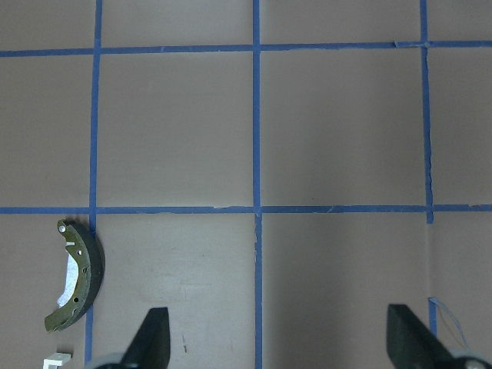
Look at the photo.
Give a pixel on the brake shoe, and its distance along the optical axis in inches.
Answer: <76, 276>, 19.6 inches
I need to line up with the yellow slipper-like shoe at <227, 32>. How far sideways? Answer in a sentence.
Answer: I can't spot any yellow slipper-like shoe.
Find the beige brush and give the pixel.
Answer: I can't spot any beige brush.
